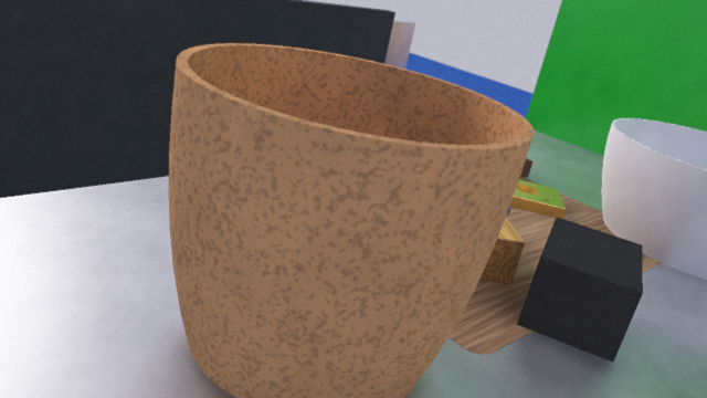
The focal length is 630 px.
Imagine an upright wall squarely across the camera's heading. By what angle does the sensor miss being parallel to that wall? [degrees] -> 21
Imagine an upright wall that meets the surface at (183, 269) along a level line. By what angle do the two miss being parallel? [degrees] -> 10
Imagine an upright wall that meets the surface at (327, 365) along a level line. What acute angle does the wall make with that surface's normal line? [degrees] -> 78
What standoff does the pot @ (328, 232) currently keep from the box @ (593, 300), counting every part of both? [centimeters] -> 6.8
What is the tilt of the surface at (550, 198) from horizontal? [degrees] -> 1
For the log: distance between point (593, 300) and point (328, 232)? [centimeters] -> 22.6
